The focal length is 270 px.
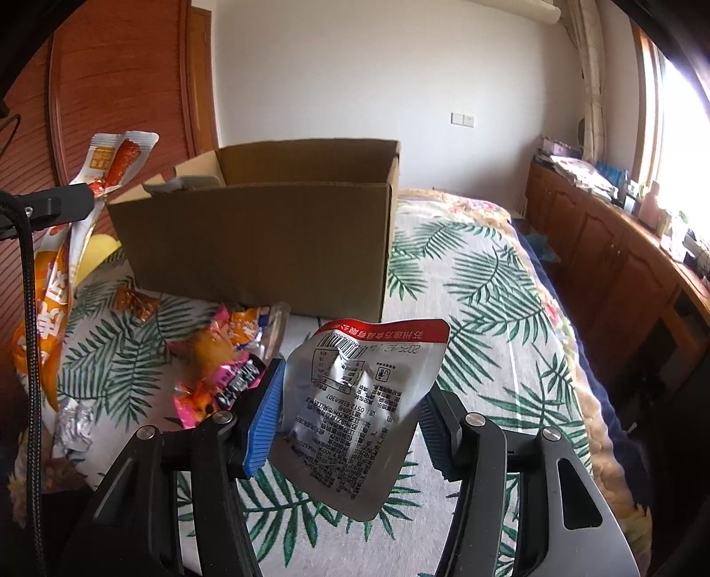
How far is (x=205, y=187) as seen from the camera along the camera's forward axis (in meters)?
0.177

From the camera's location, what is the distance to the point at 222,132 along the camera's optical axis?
6.049 ft

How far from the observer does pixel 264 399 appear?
0.086 meters

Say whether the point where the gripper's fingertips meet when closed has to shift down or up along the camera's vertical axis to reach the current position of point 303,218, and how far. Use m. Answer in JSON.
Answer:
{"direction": "up", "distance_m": 0.088}

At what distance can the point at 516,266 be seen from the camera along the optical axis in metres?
0.304

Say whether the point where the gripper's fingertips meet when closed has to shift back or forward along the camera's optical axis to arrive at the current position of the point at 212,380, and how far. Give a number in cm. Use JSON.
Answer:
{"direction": "forward", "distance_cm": 3.2}

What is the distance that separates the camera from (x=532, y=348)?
203 mm

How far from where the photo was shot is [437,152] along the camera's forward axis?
1.717m

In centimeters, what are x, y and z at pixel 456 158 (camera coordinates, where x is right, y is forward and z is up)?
(79.9, 171.3, 99.4)

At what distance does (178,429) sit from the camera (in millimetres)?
152

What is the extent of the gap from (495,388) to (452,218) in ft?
3.340

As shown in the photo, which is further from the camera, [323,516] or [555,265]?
[555,265]

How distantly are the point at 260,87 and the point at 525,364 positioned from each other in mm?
2301

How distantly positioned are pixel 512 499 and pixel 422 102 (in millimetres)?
2060

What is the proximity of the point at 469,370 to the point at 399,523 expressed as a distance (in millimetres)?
125

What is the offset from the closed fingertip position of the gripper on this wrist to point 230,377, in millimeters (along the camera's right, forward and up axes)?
(-81, 39, -20)

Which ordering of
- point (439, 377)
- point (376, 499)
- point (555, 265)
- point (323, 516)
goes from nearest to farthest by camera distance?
point (376, 499), point (323, 516), point (439, 377), point (555, 265)

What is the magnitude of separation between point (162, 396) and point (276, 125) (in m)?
2.157

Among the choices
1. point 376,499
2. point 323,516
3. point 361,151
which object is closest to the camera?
point 376,499

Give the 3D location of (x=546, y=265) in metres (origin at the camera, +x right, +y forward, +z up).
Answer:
(1.143, 1.260, 0.165)

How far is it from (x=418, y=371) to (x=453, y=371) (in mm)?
119

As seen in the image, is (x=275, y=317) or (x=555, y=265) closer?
(x=275, y=317)

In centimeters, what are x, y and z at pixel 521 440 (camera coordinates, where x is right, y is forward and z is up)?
(5.5, 6.5, -4.6)

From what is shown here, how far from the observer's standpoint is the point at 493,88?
51.01 inches

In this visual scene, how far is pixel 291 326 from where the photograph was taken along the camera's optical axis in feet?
0.772

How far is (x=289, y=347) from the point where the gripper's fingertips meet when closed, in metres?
0.101

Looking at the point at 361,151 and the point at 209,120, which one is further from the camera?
the point at 209,120
